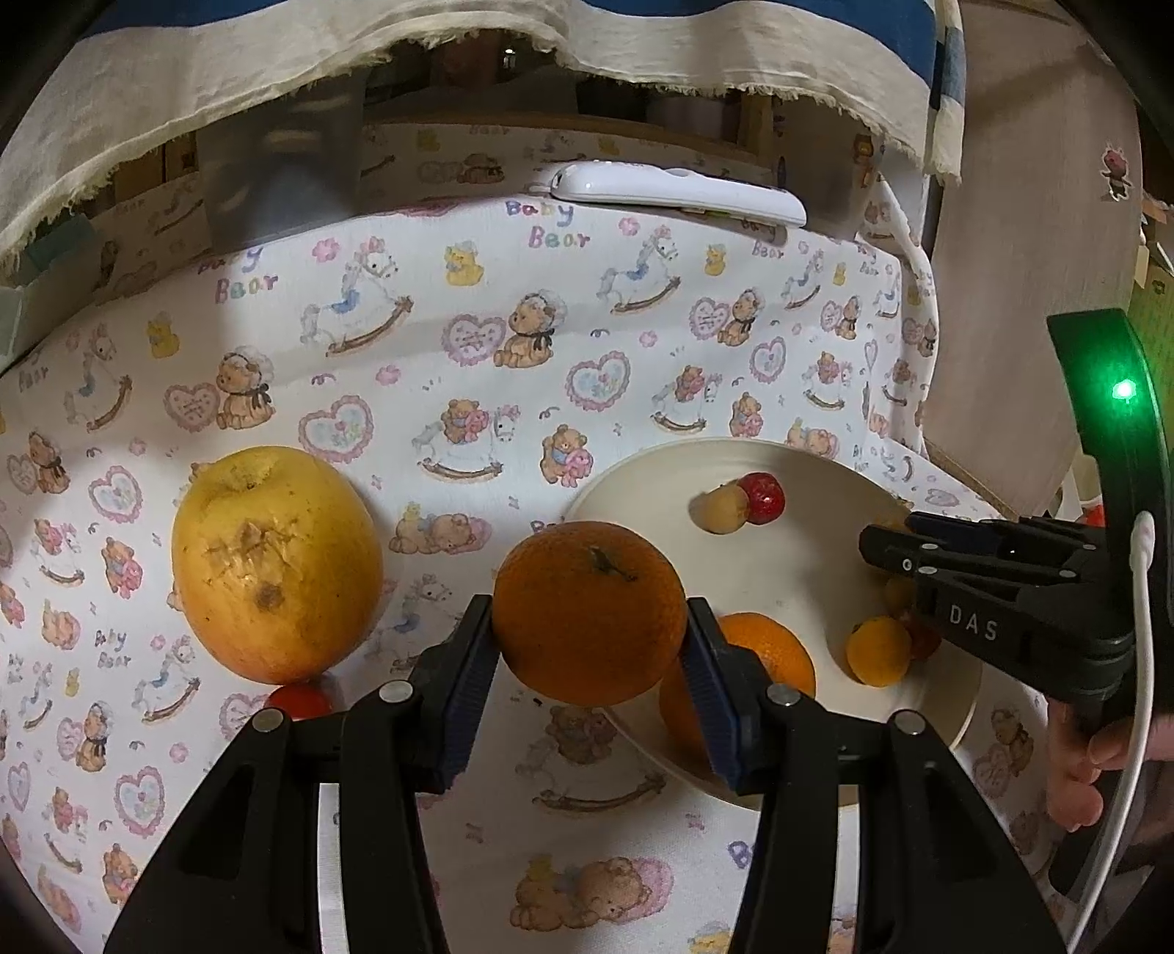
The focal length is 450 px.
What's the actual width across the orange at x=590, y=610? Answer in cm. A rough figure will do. 5 centimetres.
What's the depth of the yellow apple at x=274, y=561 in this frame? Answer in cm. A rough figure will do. 11 centimetres.
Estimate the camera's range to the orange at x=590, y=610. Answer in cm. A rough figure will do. 10 centimetres.
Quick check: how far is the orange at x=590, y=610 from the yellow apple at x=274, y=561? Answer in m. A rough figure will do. 0.10 metres.
